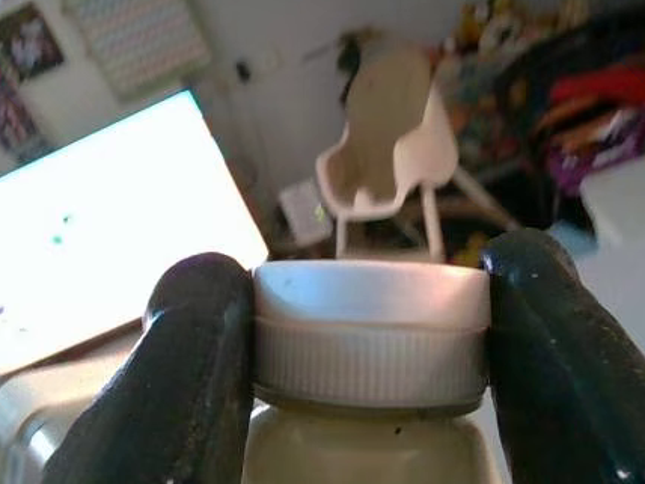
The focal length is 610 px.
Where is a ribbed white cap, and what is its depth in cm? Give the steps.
Position in the image: (369, 323)
Opposite edges: (254, 331), (482, 339)
Size in pixels = sqrt((482 - 254)^2 + (339 - 331)^2) = 228 px
Physical size: about 3.3 cm
Depth = focal length * physical size / size in pixels = 610 * 3.3 / 228 = 8.8 cm
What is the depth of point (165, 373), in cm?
6.8
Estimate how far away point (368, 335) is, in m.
0.085
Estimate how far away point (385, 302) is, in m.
0.085
